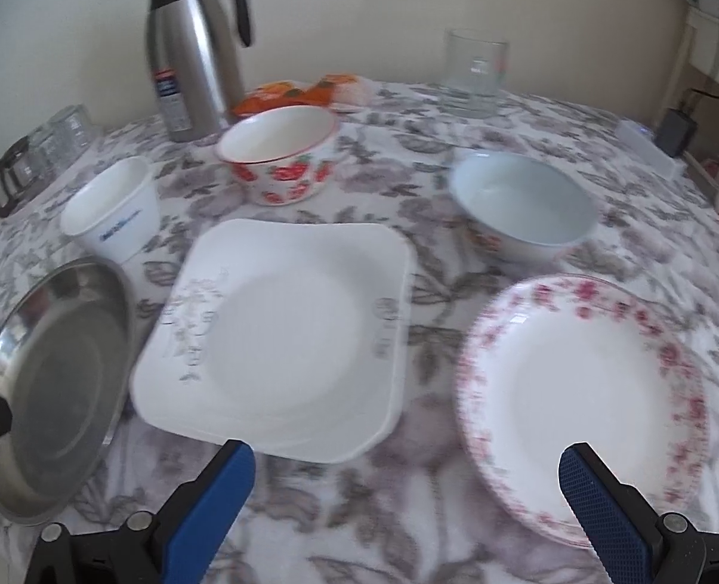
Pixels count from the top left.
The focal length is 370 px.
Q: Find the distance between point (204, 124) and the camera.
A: Roughly 44.2 cm.
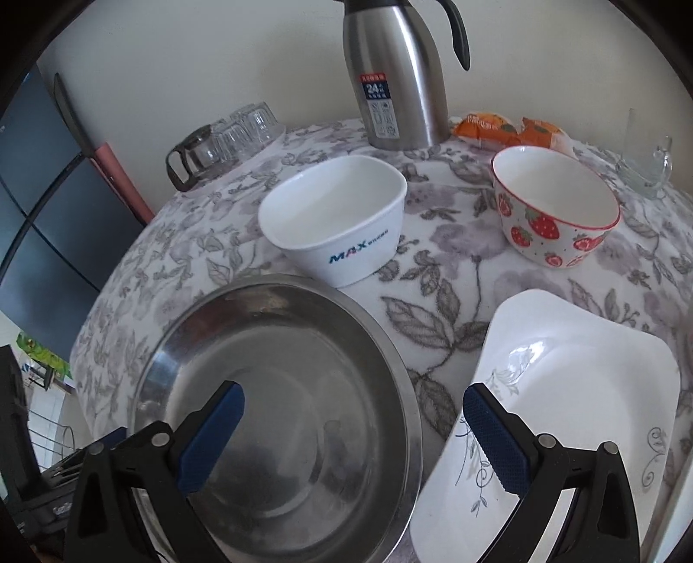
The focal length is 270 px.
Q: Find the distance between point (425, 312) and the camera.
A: Roughly 18.1 cm.
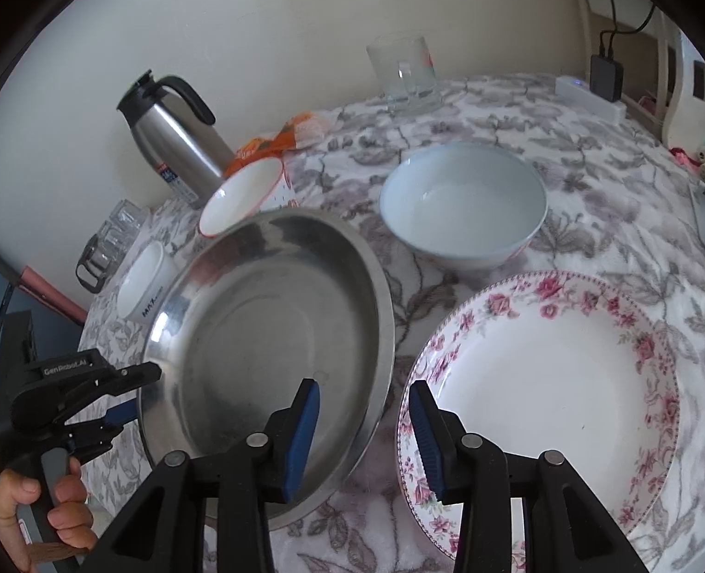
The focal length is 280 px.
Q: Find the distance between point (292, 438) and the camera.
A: Roughly 7.5 cm.
